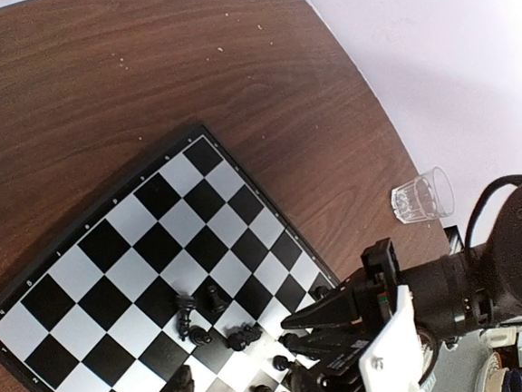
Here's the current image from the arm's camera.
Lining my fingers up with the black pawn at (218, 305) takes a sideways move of 21 mm left.
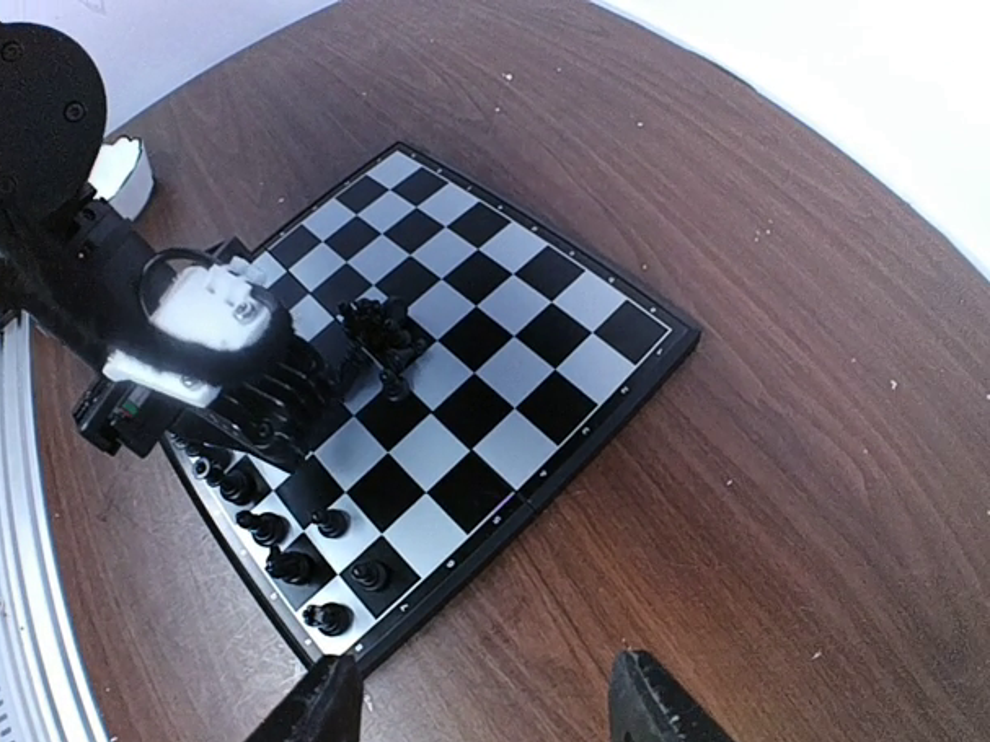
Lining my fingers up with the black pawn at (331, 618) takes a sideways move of 74 mm left.
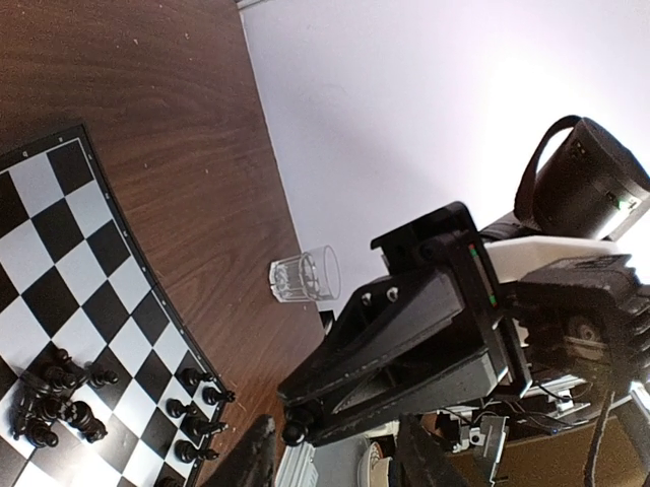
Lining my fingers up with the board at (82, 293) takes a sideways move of 161 mm left.
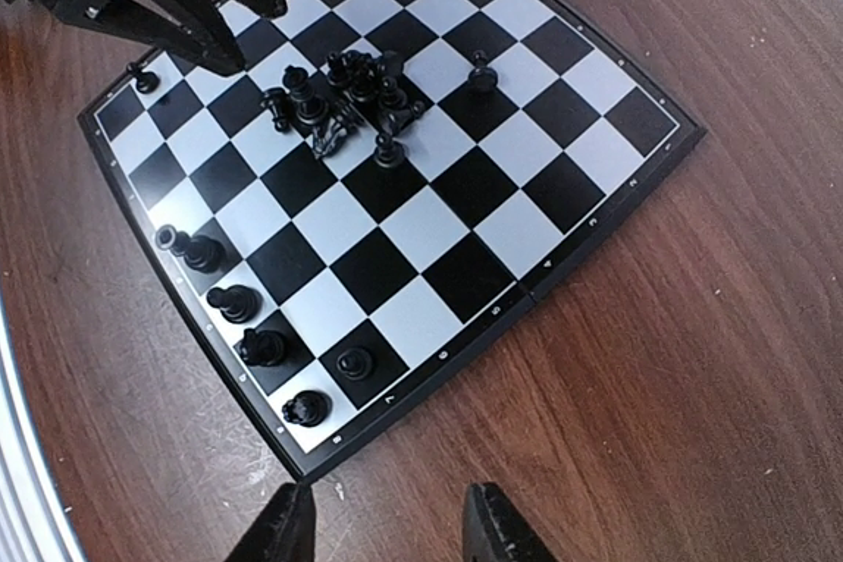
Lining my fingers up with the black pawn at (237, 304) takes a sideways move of 72 mm left.
